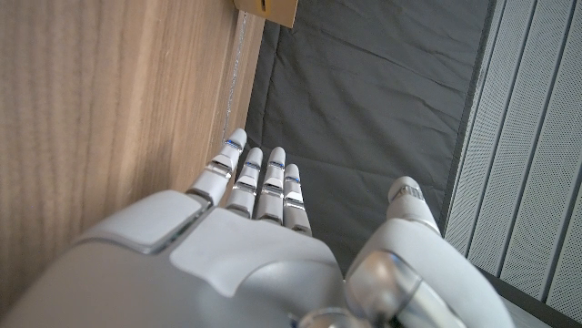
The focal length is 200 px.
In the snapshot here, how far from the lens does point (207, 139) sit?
0.976 feet

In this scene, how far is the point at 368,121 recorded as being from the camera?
0.720 meters

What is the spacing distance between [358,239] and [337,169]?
0.251 metres

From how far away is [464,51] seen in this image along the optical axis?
0.776m

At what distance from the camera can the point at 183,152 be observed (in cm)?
22.5

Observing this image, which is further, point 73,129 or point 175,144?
point 175,144

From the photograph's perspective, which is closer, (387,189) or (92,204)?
(92,204)

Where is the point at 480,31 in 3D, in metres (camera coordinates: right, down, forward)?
(0.721, -0.500, 0.784)

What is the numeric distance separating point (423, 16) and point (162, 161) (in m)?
0.957

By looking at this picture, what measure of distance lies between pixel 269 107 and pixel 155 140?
52.0 centimetres

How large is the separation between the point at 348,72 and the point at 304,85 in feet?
0.539

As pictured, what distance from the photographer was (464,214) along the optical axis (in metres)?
1.354

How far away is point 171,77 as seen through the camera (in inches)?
6.71

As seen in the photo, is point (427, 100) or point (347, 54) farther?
point (427, 100)

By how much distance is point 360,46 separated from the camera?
2.291ft

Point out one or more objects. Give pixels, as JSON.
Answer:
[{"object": "box", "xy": [268, 7]}]

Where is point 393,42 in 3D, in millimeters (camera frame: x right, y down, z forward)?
(352, -424, 720)

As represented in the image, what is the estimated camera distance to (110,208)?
0.429ft
